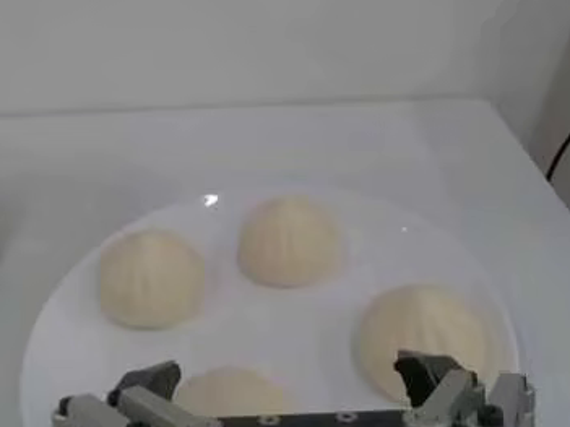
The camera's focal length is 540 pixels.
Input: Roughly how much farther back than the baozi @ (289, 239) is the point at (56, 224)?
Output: The point at (56, 224) is farther by 3.0 inches.
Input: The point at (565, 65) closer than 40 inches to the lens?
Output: yes
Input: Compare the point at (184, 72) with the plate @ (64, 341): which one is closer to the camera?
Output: The plate @ (64, 341) is nearer the lens.
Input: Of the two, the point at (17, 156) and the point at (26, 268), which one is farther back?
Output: It would be the point at (17, 156).
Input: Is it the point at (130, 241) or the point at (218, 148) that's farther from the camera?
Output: I think the point at (218, 148).
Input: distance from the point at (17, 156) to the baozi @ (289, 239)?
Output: I get 14.9 inches.
